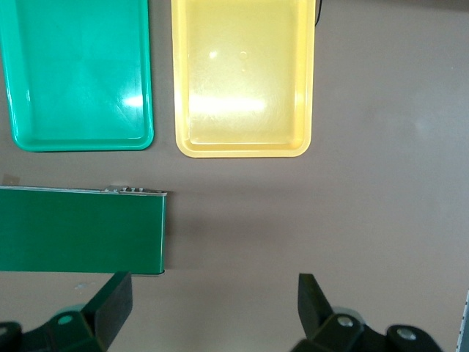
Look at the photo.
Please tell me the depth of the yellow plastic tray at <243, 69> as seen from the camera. About 55.4 cm
